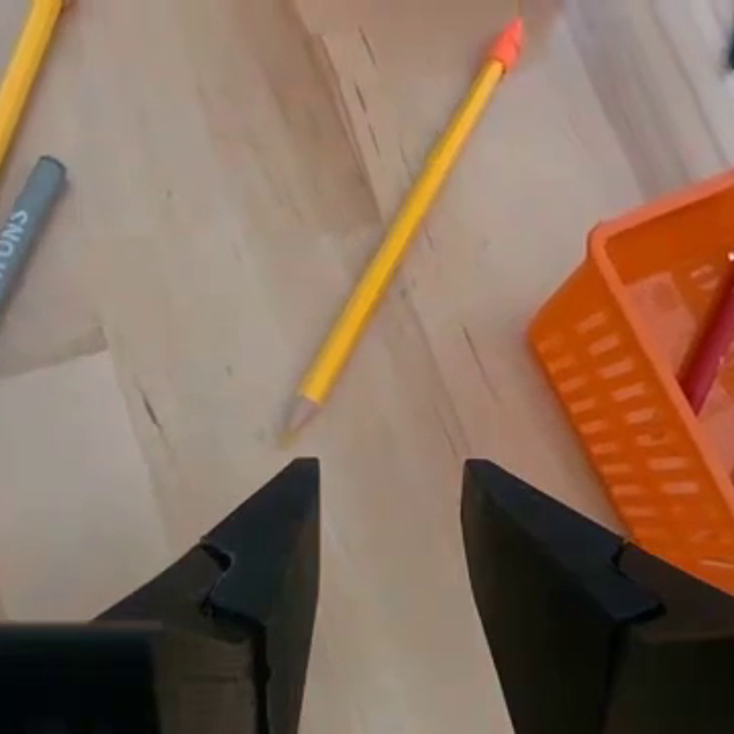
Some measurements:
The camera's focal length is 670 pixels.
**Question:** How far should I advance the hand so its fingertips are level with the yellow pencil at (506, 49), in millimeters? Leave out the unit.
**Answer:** 172

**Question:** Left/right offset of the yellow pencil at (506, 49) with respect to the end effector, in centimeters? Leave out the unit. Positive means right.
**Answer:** +5.1

